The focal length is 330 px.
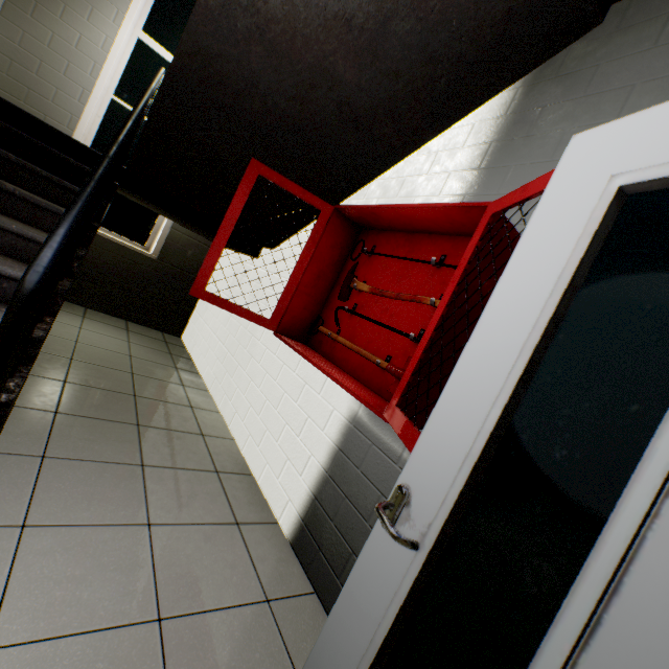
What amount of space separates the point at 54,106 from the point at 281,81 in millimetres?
3592

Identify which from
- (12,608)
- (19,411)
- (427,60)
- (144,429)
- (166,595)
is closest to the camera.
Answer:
(12,608)

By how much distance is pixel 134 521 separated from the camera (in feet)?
5.56

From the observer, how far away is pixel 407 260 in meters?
2.10

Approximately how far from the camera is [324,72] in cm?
201

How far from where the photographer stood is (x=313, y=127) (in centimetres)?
235

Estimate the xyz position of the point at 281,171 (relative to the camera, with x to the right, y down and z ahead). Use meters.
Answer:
(-0.43, -1.33, 2.75)

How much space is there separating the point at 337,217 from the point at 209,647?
2429mm

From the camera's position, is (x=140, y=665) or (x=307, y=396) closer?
(x=140, y=665)

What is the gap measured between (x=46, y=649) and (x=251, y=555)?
0.91 metres

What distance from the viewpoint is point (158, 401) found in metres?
3.00

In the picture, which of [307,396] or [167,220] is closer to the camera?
[307,396]

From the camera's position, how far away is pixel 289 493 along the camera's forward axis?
7.27 ft

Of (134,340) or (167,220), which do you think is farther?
(167,220)

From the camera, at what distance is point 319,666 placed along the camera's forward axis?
918mm

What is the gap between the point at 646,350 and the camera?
0.59 meters

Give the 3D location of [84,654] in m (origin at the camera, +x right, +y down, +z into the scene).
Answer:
(-0.83, 1.06, 1.11)

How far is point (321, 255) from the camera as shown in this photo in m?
2.48

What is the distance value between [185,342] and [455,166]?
4.47 m

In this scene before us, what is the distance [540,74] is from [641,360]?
2007 mm

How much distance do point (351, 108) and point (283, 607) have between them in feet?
9.47

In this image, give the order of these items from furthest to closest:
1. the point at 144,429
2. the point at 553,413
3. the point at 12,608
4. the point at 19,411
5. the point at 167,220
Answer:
the point at 167,220, the point at 144,429, the point at 19,411, the point at 12,608, the point at 553,413

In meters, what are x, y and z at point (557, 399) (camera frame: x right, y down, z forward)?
(0.46, 0.13, 0.68)
